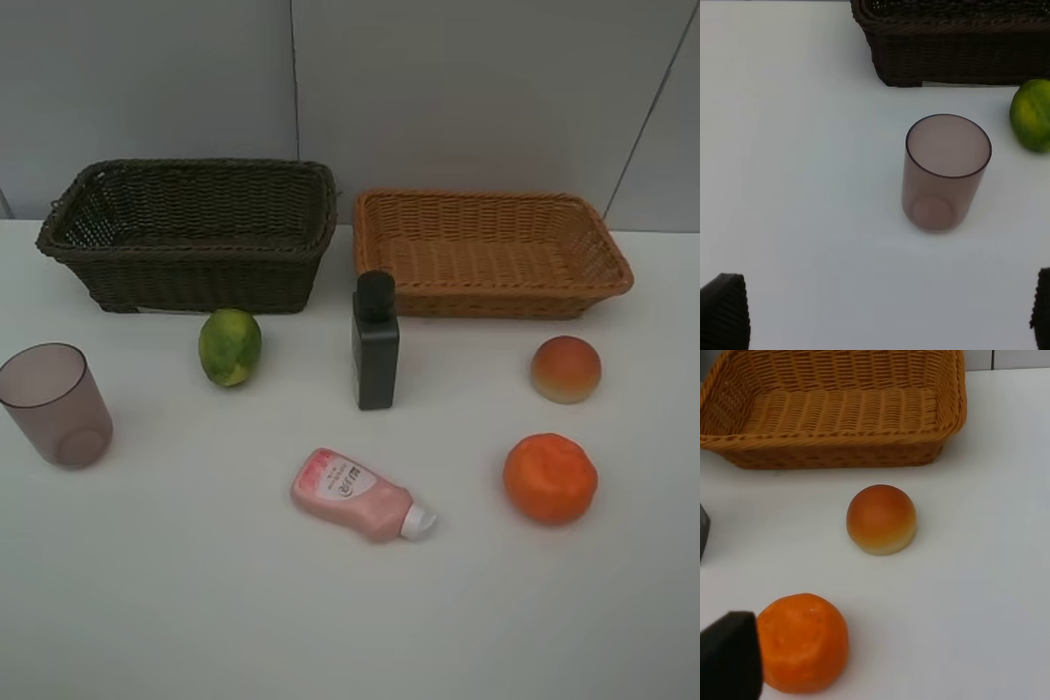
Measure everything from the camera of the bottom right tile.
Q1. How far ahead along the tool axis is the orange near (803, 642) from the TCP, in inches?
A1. 7.8 in.

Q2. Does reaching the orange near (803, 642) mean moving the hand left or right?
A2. Left.

